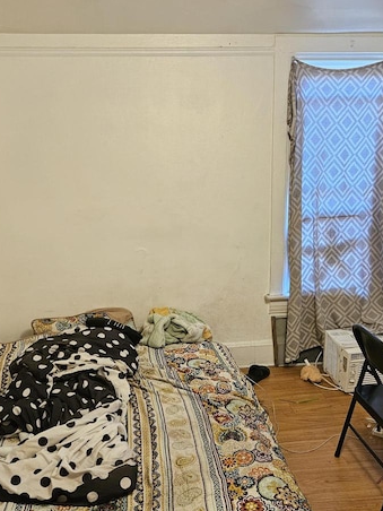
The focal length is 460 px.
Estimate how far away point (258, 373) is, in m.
3.211
